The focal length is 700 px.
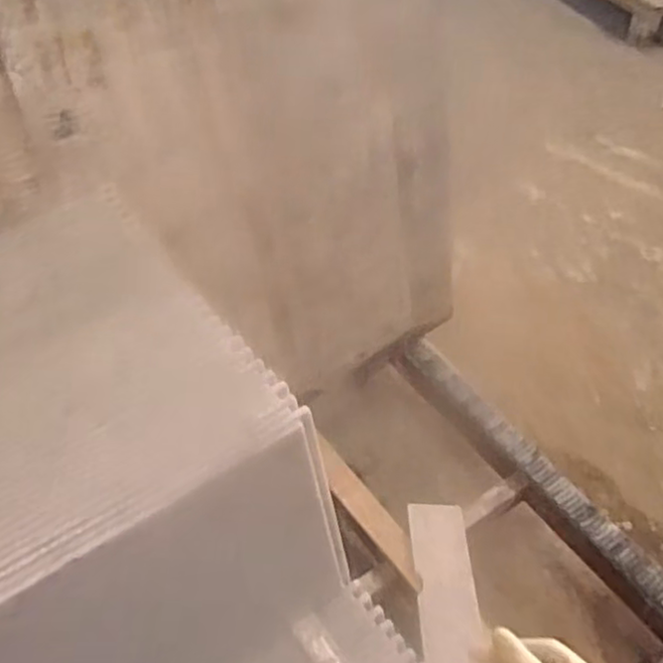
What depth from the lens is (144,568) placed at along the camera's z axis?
0.684 m

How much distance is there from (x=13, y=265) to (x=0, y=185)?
11.0cm

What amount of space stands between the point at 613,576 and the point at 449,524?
30.6 centimetres

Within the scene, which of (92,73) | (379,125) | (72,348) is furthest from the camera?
(379,125)

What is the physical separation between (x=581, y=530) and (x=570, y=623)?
0.576ft

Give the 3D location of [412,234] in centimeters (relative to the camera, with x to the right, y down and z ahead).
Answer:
(15.2, -18.9, 137.8)

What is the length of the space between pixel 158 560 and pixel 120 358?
0.743ft

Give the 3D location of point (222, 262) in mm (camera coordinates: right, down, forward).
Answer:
(-183, -114, 1142)

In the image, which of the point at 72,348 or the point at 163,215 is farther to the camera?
the point at 163,215

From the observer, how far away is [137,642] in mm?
740

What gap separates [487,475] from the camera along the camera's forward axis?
4.656 ft

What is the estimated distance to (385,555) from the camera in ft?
3.950

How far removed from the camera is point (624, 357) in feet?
5.372

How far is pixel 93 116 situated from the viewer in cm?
91.7

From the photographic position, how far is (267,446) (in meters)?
0.699

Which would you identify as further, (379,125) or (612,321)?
(612,321)

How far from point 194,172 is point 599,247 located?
1.256 meters

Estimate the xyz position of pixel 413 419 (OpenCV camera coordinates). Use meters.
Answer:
(0.178, 0.198, 1.594)

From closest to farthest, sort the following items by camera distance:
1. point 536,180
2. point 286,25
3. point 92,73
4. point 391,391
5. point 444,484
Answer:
point 92,73 < point 286,25 < point 444,484 < point 391,391 < point 536,180

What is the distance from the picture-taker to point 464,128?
85.29 inches

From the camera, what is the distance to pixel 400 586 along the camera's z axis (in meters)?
1.180

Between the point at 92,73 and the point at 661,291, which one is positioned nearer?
the point at 92,73

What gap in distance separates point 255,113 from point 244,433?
0.568m
